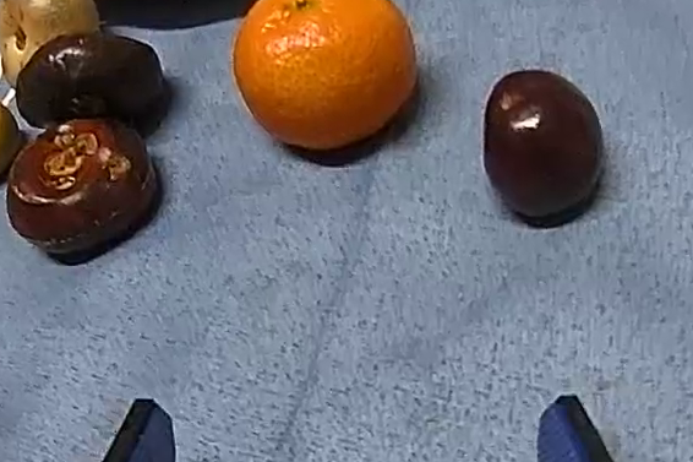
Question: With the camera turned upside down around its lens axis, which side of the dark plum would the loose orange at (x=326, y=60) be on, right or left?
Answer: Right

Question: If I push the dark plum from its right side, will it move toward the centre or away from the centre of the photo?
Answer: Toward the centre

